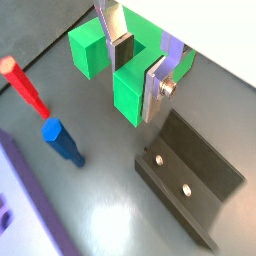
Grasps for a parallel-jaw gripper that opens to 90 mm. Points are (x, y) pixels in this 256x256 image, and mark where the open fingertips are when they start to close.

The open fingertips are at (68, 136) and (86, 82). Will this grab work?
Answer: No

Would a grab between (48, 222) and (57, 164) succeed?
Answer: No

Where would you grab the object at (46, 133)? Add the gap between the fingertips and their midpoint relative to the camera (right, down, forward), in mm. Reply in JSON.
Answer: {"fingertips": [[49, 160], [75, 125]], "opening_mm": 44, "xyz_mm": [-77, 13, 195]}

